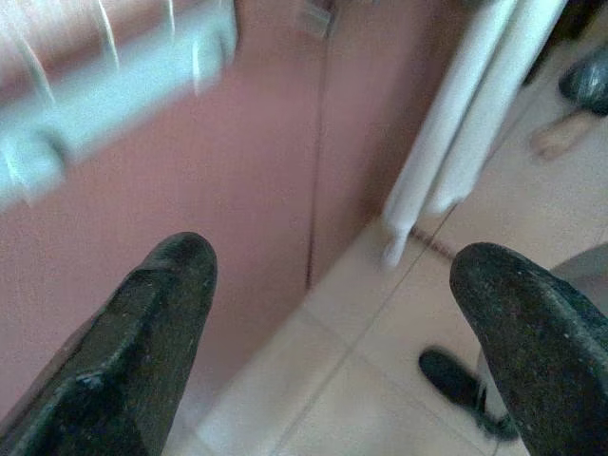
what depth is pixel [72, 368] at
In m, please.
approximately 0.056 meters
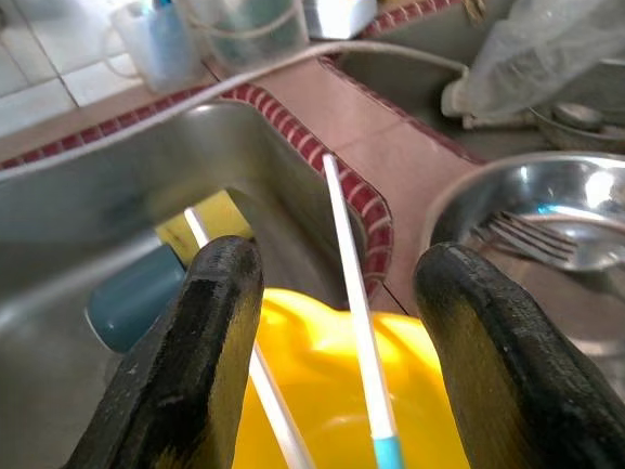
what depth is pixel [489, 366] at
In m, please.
approximately 0.071 meters
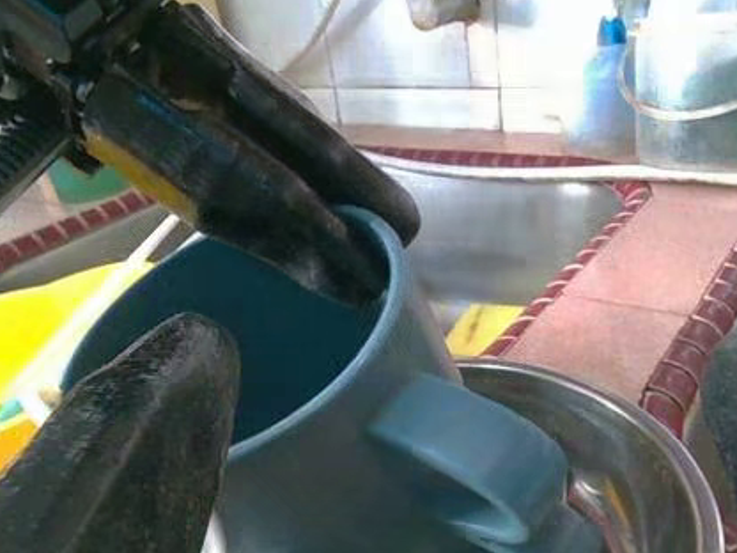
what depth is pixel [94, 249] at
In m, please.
approximately 0.590 meters
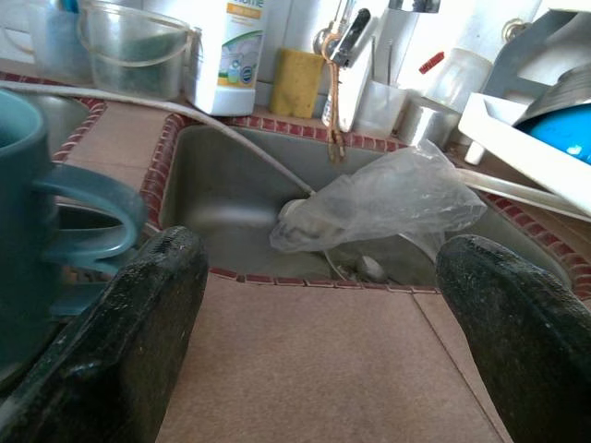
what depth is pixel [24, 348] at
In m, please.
approximately 0.128 meters
